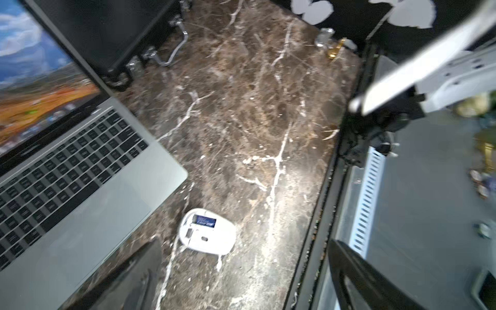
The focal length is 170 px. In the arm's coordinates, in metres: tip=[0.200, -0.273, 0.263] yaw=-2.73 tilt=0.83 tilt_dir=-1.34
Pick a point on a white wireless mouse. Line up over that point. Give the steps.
White wireless mouse: at (207, 233)
Spot straight below the gripper: (219, 226)
Gap right in the picture ≈ -0.018 m
Gap up in the picture ≈ -0.009 m
Picture right, in the arm's axes = (cos(yaw), sin(yaw)) = (cos(-2.73), sin(-2.73)) = (-0.916, -0.400)
Picture up, in the arm's axes = (-sin(yaw), cos(yaw)) = (0.400, -0.916)
Move = gap right * picture right + gap up * picture up = -0.018 * (-0.916, -0.400) + (-0.009) * (0.400, -0.916) = (0.013, 0.015) m
Goal = tip + move = (0.200, -0.273) + (0.013, 0.015) = (0.213, -0.258) m
Length of the move = sqrt(0.013^2 + 0.015^2) = 0.01985 m
Lined up before the move (within 0.02 m)? 0.01985 < 0.02, so yes
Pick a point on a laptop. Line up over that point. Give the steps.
Laptop: at (88, 173)
Spot straight below the gripper: (219, 226)
Gap right in the picture ≈ -0.228 m
Gap up in the picture ≈ 0.082 m
Picture right, in the arm's axes = (cos(yaw), sin(yaw)) = (cos(-2.73), sin(-2.73)) = (-0.916, -0.400)
Picture up, in the arm's axes = (-sin(yaw), cos(yaw)) = (0.400, -0.916)
Move = gap right * picture right + gap up * picture up = -0.228 * (-0.916, -0.400) + 0.082 * (0.400, -0.916) = (0.242, 0.016) m
Goal = tip + move = (0.200, -0.273) + (0.242, 0.016) = (0.442, -0.257) m
Length of the move = sqrt(0.242^2 + 0.016^2) = 0.243 m
Lined up before the move (within 0.02 m)? 0.243 >= 0.02, so no
